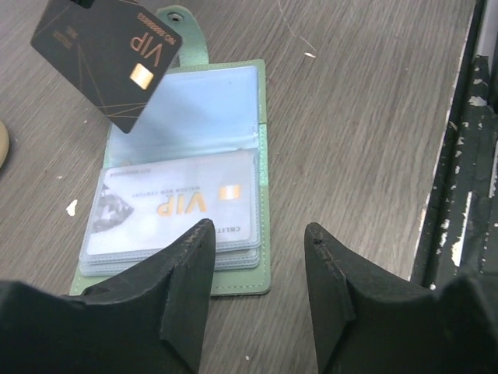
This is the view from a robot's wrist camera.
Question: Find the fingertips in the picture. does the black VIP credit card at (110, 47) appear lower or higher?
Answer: higher

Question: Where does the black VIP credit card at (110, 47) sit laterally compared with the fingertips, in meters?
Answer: left by 0.072 meters

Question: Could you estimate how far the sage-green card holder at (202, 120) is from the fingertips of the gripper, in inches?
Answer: 3.7 inches

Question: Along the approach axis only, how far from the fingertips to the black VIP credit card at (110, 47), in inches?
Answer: 2.9 inches

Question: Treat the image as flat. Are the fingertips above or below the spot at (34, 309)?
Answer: above

